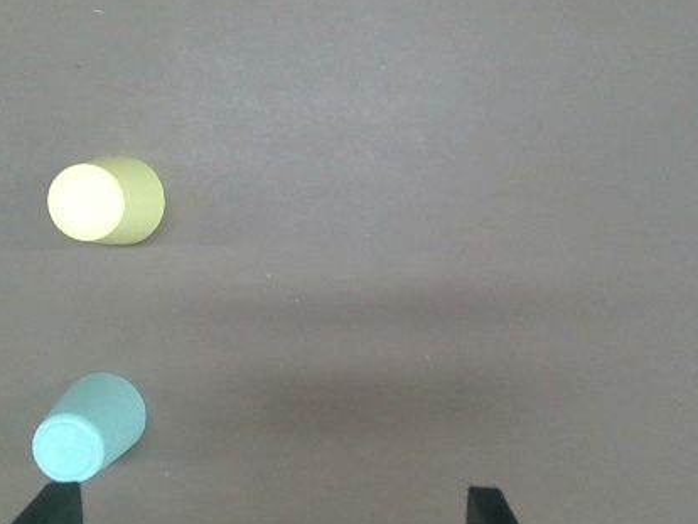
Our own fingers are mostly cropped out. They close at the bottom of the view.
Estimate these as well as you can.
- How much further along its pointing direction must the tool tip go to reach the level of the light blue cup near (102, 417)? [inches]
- Approximately 13.6 inches.
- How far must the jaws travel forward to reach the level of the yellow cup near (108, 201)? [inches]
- Close to 12.7 inches.
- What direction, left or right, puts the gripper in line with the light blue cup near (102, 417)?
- For the light blue cup near (102, 417), it's left.
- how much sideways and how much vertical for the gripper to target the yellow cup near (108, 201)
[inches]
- About 5.7 inches left and 2.7 inches up.
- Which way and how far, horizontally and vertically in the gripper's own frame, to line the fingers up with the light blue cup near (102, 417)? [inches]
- Go 6.4 inches left and 4.0 inches down.
